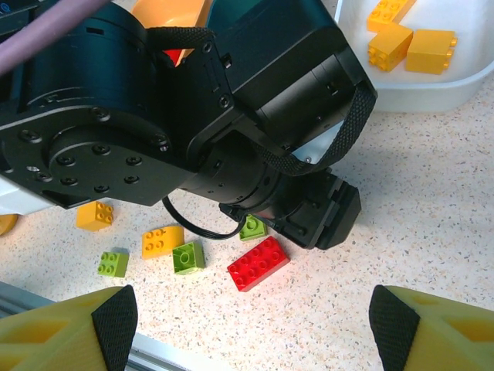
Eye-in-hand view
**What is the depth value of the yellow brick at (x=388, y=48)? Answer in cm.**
approx. 34.3 cm

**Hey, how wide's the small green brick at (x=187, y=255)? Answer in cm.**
approx. 3.8 cm

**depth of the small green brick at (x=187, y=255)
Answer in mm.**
approx. 369 mm

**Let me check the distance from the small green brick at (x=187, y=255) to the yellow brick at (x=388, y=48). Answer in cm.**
approx. 33.8 cm

